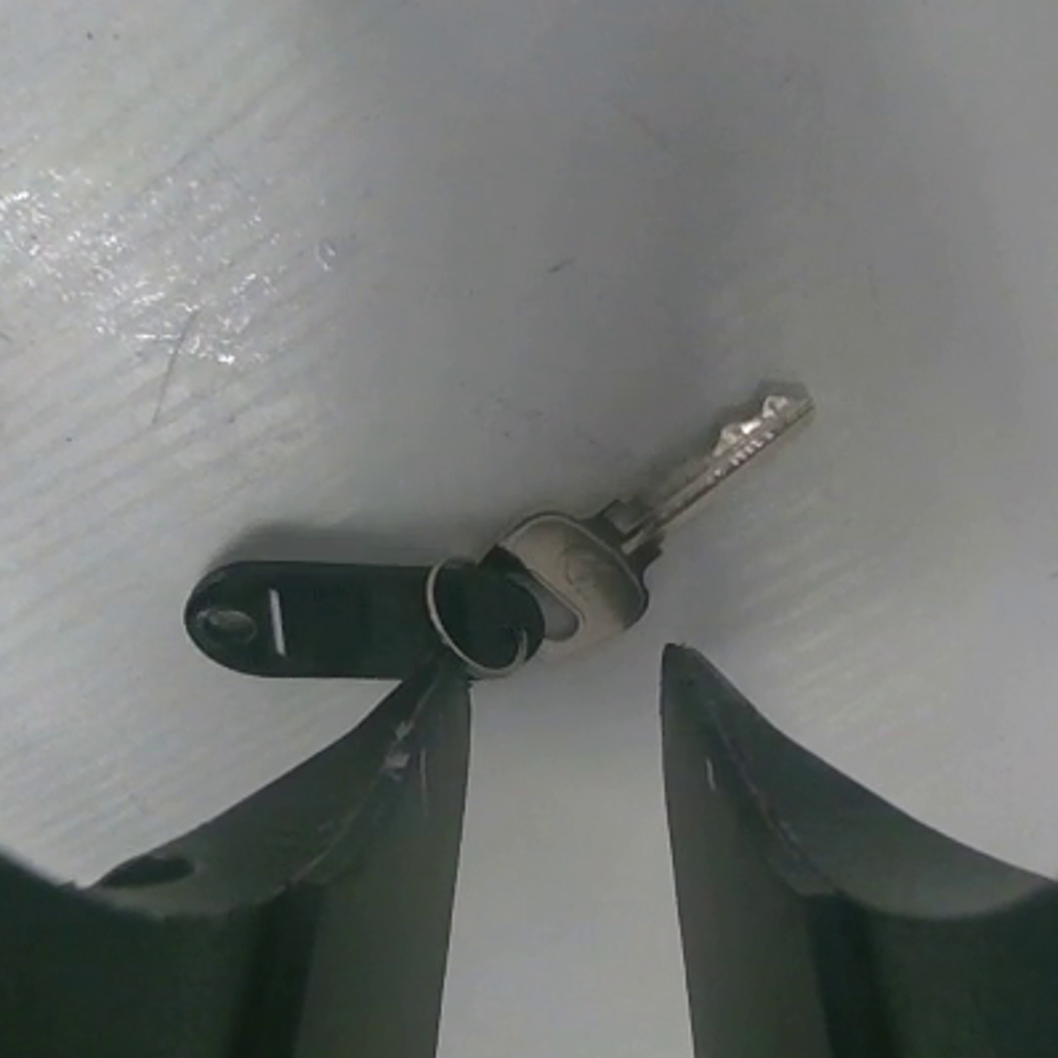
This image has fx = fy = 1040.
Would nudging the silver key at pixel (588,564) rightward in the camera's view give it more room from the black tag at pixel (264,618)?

Yes

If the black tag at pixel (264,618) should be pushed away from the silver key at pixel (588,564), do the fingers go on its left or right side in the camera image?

Right

